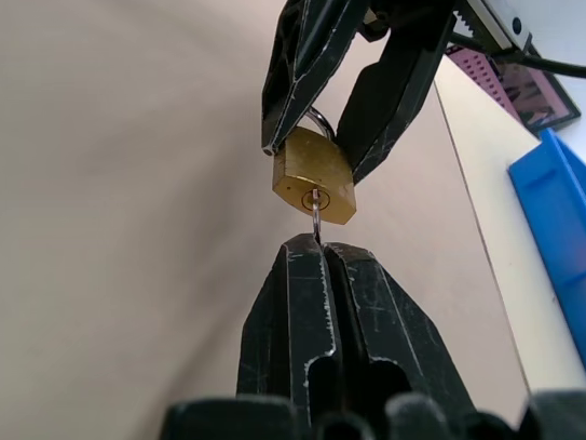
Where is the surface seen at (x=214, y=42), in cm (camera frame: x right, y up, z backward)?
(-4.4, 9.8, -23.7)

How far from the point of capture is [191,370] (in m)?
0.13

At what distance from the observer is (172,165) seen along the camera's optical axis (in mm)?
170

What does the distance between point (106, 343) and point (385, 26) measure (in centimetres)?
14.7

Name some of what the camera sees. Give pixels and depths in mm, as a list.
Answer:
- key (315,215): 120 mm

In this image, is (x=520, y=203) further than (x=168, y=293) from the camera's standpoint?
Yes

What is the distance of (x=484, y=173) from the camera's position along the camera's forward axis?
43.3 centimetres

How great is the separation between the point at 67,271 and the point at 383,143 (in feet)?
0.35

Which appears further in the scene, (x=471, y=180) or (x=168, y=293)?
(x=471, y=180)

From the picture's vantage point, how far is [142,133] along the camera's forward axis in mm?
169

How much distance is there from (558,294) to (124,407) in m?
0.40

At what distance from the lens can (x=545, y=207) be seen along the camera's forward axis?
16.79 inches

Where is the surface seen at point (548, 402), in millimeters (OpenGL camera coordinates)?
(29, -21, -47)

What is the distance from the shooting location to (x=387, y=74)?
152mm

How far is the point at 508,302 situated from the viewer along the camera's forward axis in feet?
1.02

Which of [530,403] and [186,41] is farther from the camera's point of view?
[186,41]

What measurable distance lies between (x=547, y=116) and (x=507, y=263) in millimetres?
480

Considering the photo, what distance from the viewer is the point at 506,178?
0.48 meters
